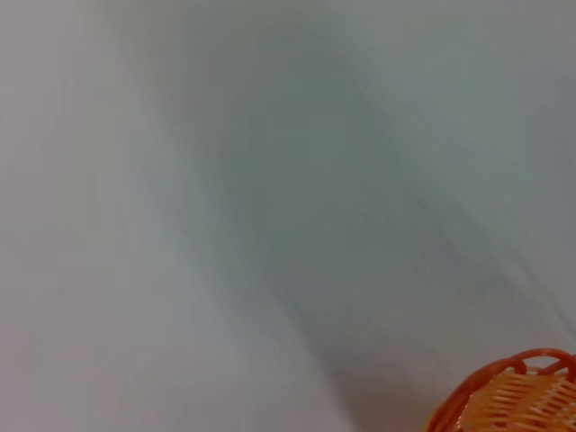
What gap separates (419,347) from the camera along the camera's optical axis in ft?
0.898

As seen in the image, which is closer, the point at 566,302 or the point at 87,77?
the point at 87,77

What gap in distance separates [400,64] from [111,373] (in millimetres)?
231

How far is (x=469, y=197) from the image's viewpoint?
31.0cm

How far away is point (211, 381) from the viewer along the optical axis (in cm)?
24.0

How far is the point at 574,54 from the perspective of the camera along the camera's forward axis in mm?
369

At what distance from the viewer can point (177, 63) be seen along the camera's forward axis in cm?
28.4

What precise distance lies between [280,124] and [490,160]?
12.7 cm

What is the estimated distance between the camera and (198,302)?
249mm

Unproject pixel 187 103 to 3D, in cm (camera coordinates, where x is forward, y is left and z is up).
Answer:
(27.8, 4.8, 5.8)

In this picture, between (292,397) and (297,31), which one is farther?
(297,31)

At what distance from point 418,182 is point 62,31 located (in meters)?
0.199

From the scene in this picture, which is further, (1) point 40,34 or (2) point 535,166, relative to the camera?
(2) point 535,166

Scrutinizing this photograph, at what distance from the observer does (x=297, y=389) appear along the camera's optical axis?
0.250 meters

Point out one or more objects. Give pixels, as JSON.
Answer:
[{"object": "basket", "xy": [513, 396]}]

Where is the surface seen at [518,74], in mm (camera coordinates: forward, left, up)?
(349, -149, 91)

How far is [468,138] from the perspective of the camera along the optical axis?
12.68 inches

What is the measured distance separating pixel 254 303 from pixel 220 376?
0.118ft
